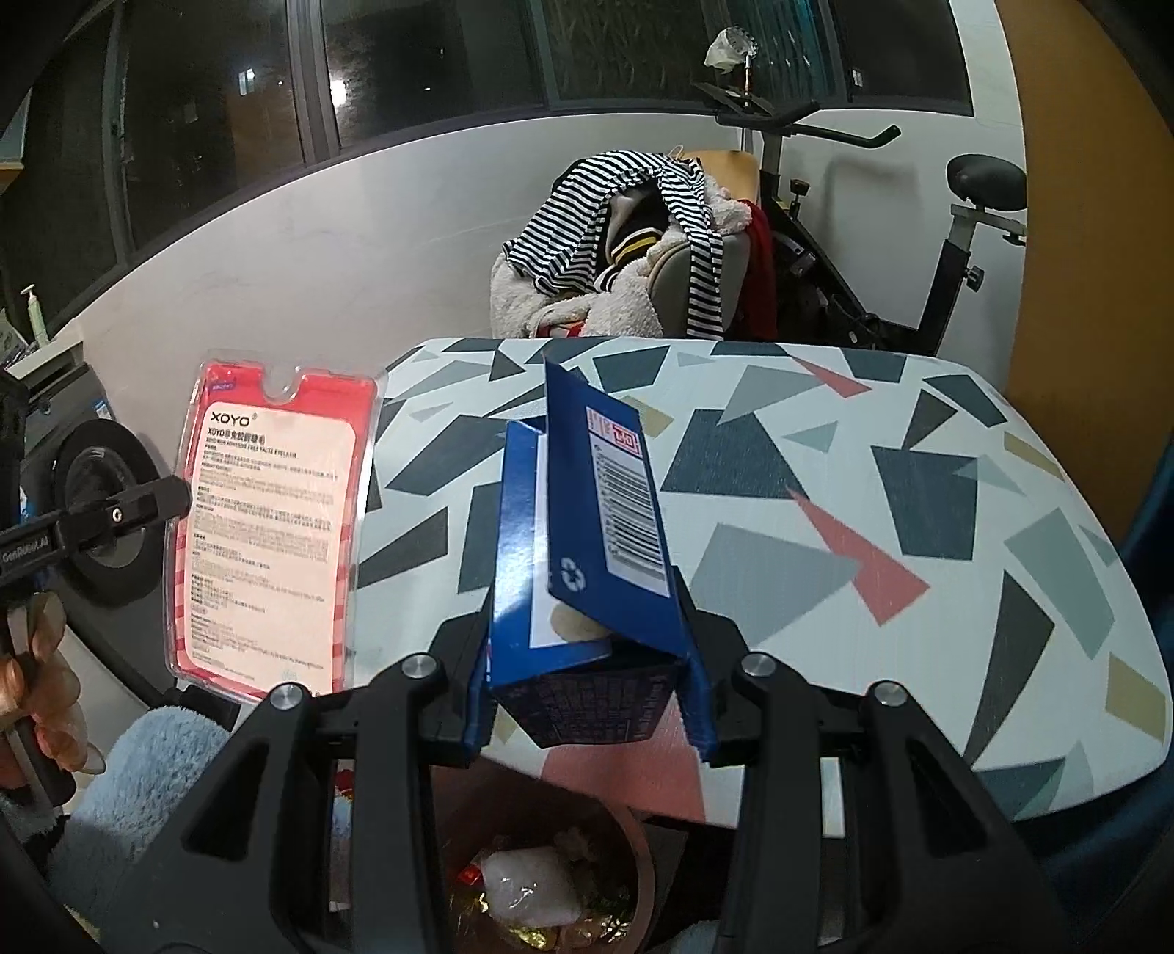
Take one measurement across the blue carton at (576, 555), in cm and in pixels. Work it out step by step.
Actual size ≈ 3.9 cm
Opposite edges: (495, 576), (663, 534)
Apparent size = √((663 - 495)² + (576 - 534)²) = 173 px
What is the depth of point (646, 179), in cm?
79.5
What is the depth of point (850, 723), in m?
0.063
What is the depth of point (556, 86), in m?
1.057
